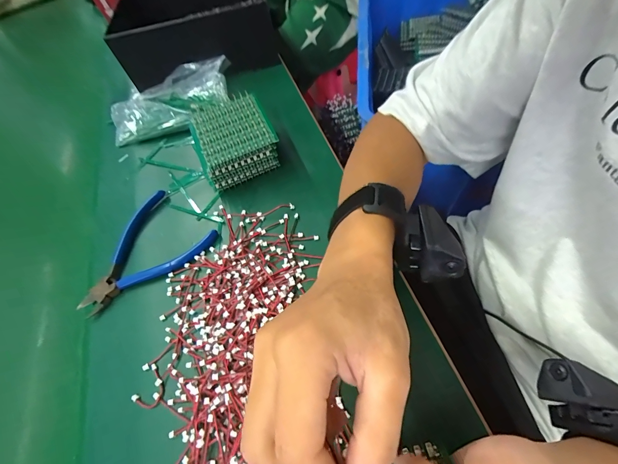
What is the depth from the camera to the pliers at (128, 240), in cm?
31.5
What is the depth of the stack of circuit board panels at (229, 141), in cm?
35.6
